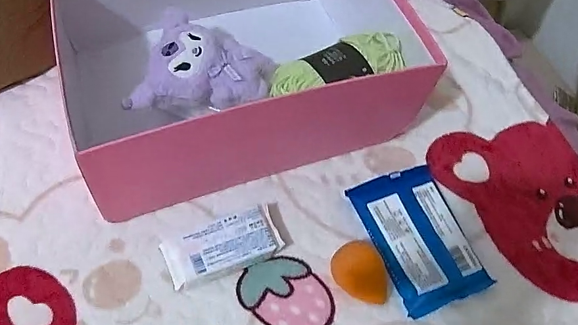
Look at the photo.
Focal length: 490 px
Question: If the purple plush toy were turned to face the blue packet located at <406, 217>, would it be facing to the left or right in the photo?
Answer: right

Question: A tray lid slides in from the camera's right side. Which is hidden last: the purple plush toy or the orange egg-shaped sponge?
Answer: the purple plush toy

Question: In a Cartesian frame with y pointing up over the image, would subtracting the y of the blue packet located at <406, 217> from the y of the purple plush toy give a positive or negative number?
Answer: positive

